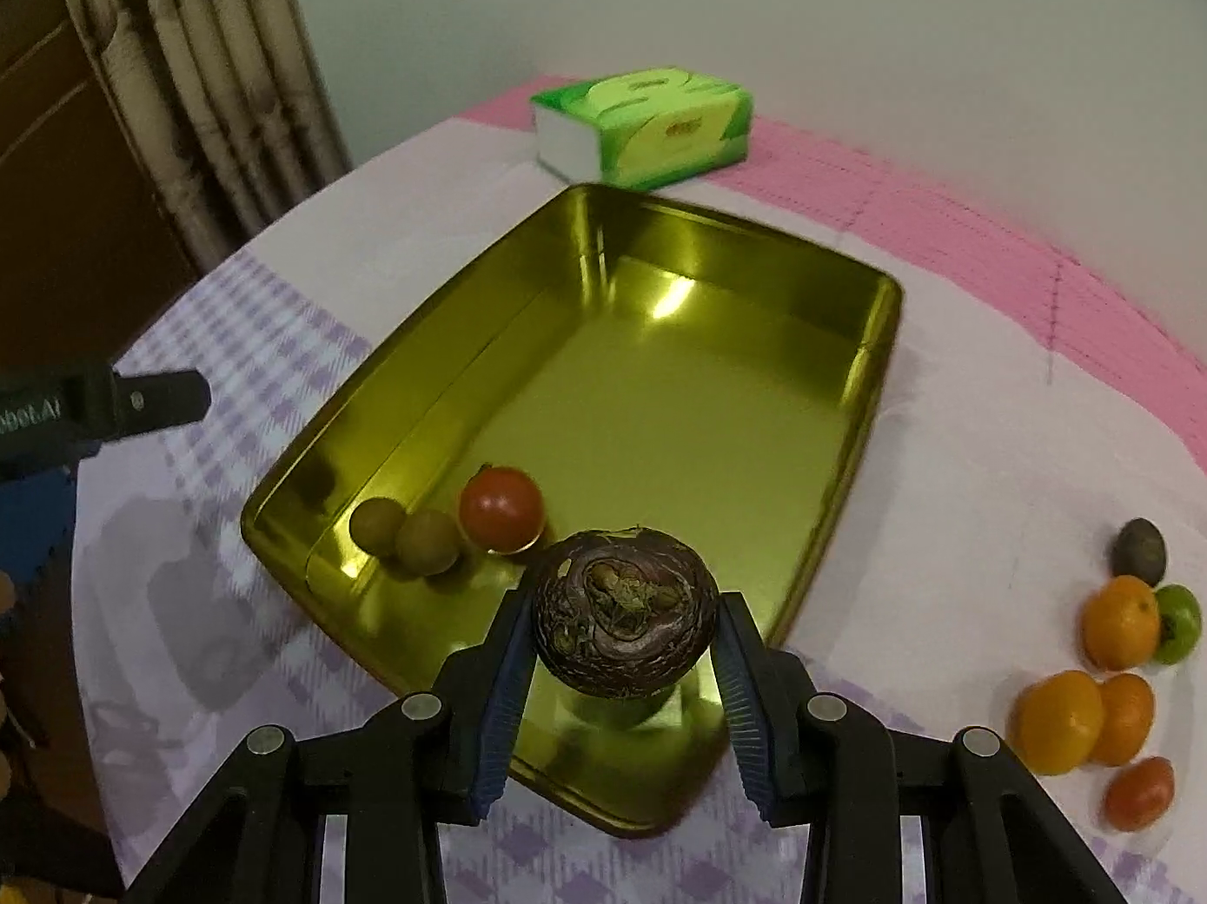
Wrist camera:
> How far do you reckon the gold tin tray at <663, 400> is from the red tomato at <500, 509>?
3.5 inches
> Give the depth of the gold tin tray at <663, 400> relative to the camera.
9.1 inches
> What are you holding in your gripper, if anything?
I'm holding a dark purple-brown, round object with a rough top.
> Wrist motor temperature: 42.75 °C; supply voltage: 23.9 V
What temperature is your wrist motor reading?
42.75 °C
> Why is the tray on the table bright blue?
The tray isn't blue; it is a shiny gold colour.
> What depth does the camera see the red tomato at <500, 509> at?
7.1 inches
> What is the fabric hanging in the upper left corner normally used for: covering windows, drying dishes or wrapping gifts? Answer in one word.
Covering
